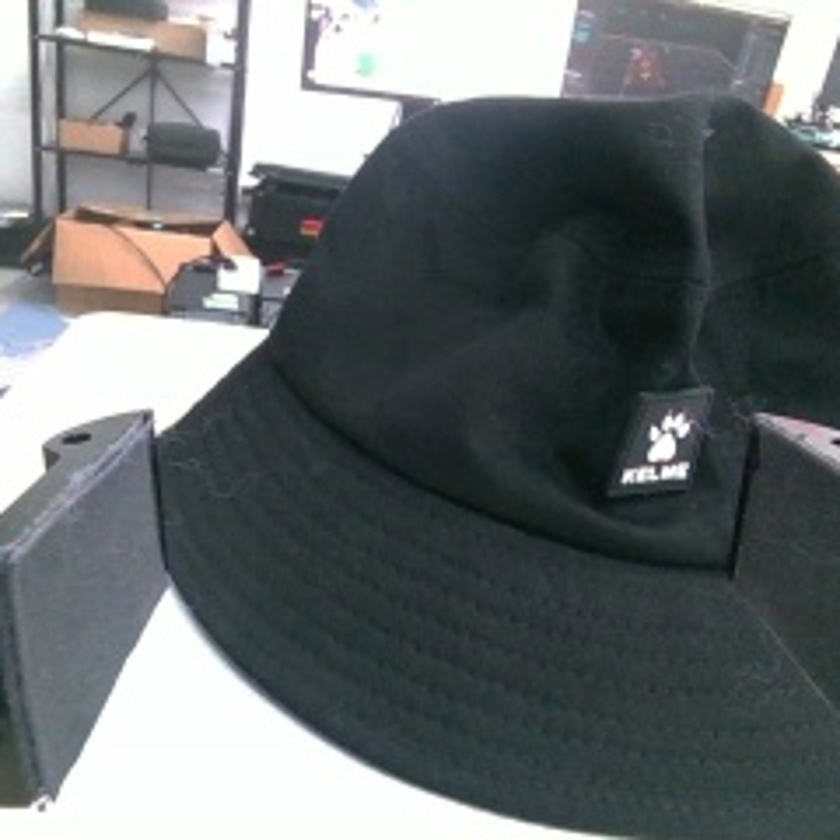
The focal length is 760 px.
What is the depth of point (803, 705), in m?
0.197
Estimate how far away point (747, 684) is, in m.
0.198
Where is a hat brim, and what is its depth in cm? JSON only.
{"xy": [568, 684], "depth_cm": 19.2}
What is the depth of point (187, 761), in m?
0.187
